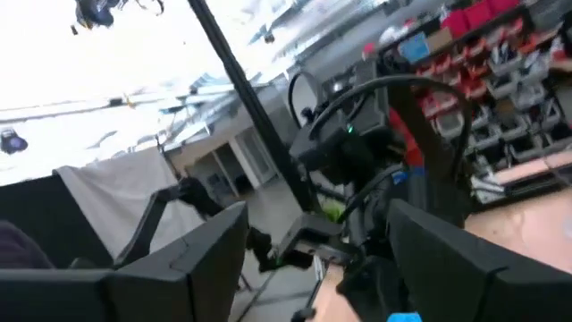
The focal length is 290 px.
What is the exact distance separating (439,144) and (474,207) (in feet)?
0.579

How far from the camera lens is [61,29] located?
254.7 centimetres

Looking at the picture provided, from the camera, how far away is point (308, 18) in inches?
175.06

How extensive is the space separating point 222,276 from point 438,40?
7.556 ft

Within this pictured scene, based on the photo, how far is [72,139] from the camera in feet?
11.589

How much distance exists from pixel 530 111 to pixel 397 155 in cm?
211.5

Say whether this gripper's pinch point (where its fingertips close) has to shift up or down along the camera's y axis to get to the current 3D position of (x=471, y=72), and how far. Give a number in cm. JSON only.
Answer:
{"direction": "up", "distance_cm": 62.6}

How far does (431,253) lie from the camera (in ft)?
0.253

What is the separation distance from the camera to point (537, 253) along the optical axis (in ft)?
1.509

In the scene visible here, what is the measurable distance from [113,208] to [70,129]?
206.7 cm

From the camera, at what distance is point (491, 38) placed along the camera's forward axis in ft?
5.899

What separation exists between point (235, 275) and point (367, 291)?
7.09 inches

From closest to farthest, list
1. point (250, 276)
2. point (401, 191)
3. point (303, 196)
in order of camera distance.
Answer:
point (401, 191) < point (303, 196) < point (250, 276)

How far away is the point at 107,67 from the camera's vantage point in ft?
10.657

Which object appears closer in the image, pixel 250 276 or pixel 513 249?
pixel 513 249

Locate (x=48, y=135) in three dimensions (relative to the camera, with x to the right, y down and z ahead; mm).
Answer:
(-2827, -321, 3373)

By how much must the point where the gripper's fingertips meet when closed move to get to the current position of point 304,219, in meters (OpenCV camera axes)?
(0.003, 0.026, 0.115)

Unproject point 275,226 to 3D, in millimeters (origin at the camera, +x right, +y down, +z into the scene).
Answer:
(-168, 942, 4238)

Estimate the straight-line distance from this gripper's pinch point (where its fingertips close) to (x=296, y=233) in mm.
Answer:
123

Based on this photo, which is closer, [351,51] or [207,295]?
[207,295]

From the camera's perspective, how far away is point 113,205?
2106 millimetres

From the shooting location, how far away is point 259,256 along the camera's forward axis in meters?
0.935

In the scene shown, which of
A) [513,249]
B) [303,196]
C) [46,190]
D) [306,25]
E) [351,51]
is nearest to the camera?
[513,249]

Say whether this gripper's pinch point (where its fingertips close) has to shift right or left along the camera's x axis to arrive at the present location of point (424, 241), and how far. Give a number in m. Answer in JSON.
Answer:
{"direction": "right", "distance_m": 0.028}

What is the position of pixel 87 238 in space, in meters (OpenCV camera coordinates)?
(-1.299, 0.492, 1.850)

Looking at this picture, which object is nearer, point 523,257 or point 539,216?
point 523,257

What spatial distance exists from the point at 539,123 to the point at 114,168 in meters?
3.011
